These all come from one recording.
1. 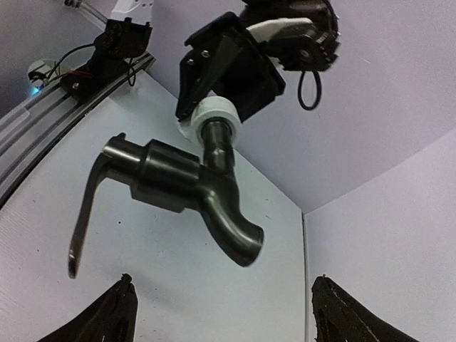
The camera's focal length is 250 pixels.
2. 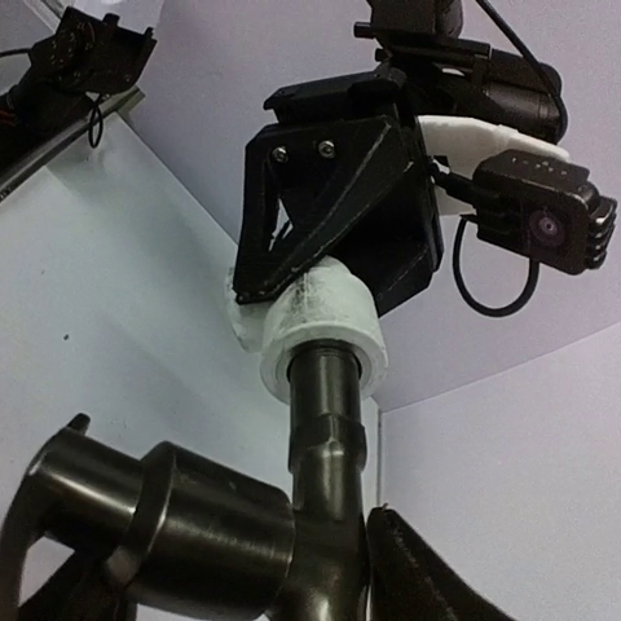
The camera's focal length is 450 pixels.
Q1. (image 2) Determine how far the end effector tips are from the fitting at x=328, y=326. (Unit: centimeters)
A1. Something like 5.7 centimetres.

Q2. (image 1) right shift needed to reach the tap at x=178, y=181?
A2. no

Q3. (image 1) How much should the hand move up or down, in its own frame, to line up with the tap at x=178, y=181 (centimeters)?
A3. Offset is 3.5 centimetres up.

